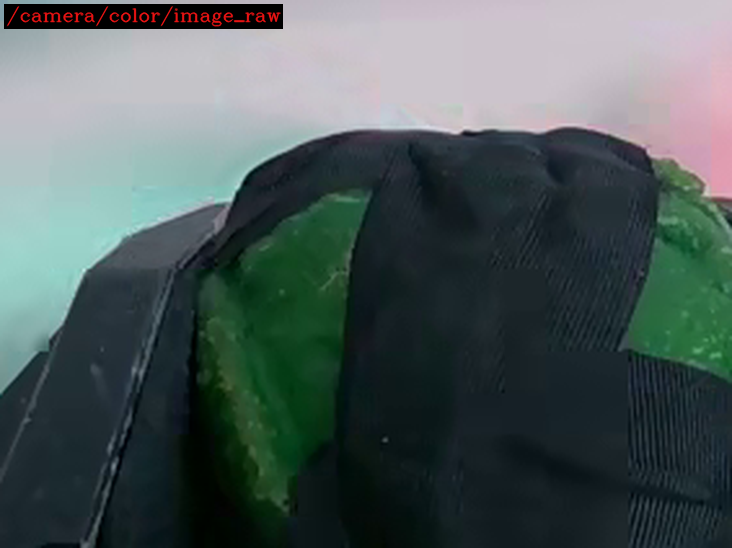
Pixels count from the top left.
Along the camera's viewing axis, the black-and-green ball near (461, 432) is 67 millimeters out.
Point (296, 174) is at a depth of 85 millimeters.
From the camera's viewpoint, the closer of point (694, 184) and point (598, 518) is point (598, 518).
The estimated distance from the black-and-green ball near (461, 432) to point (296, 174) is 29 millimeters.
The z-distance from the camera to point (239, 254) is 80 millimeters.
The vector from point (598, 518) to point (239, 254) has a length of 33 millimeters.
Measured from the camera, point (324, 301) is 74 millimeters away.
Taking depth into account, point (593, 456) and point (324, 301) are 21 millimeters apart.
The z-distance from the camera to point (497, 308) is 71 millimeters.
